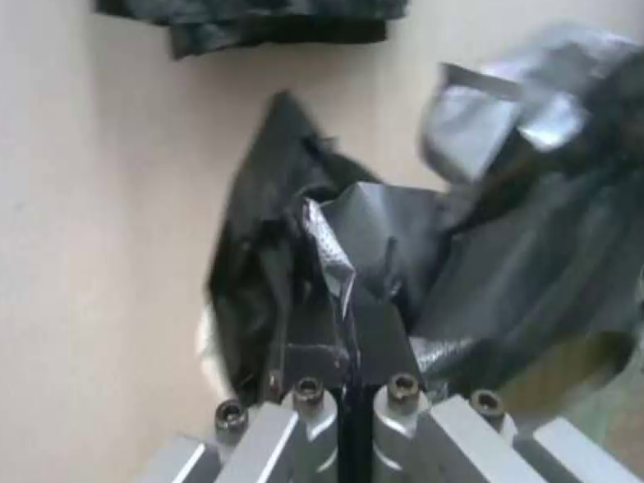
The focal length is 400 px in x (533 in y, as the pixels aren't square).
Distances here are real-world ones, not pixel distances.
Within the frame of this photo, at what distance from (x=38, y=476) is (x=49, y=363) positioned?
92 millimetres

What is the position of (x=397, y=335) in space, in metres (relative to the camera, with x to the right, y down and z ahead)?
(0.023, 0.021, 0.121)

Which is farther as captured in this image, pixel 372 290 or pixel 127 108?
pixel 127 108

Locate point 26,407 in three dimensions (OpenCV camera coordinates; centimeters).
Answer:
(-27.9, 11.8, 35.8)

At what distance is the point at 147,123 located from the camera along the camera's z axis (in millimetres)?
374

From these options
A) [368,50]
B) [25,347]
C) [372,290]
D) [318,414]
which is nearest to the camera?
[318,414]

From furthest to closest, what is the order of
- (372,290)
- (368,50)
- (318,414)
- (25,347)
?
(368,50) → (25,347) → (372,290) → (318,414)

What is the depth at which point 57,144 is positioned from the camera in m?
0.338

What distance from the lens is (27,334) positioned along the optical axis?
1.143 feet

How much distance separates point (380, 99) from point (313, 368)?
0.429 metres

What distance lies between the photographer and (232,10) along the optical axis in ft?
1.111

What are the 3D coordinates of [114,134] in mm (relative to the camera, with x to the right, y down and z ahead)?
(-191, -74, 361)

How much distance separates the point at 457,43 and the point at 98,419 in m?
0.552

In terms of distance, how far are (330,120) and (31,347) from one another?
35.3 centimetres

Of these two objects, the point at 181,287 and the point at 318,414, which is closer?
the point at 318,414

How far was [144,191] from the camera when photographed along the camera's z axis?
15.01 inches

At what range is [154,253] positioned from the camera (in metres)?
0.395

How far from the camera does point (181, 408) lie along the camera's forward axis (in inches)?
17.15

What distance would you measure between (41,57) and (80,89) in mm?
33

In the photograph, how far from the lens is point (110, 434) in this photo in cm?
40.1

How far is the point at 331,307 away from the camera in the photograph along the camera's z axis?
13.2cm

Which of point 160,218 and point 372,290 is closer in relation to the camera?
point 372,290

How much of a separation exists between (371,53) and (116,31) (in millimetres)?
279
